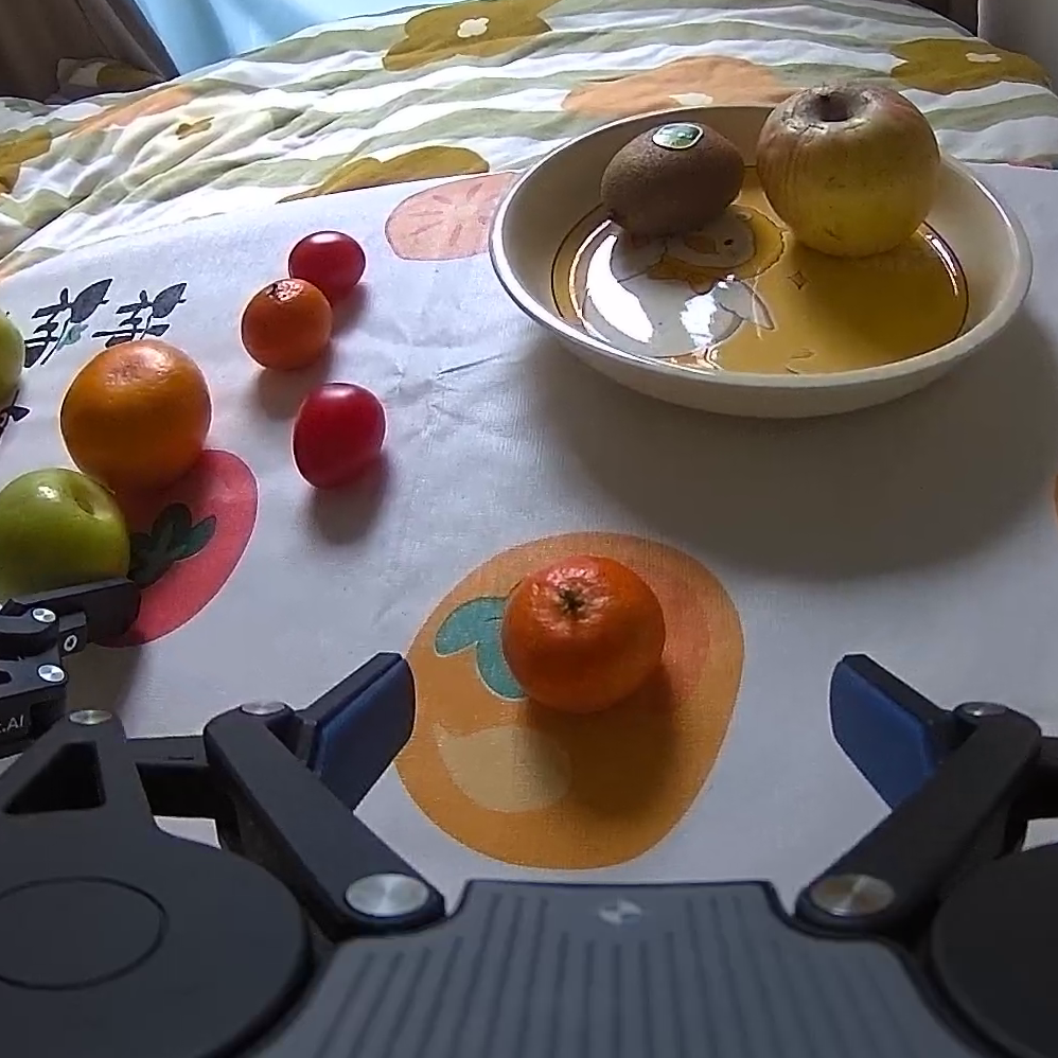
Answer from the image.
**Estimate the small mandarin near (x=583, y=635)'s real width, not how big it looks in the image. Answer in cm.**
Approx. 3.9 cm.

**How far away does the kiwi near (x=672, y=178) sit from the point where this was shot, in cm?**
Approx. 29.3 cm.

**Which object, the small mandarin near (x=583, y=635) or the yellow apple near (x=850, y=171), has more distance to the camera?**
The yellow apple.

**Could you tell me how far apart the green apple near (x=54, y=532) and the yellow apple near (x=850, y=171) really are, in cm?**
Approx. 28.5 cm.

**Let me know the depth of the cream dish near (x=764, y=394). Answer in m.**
Approx. 0.216 m.

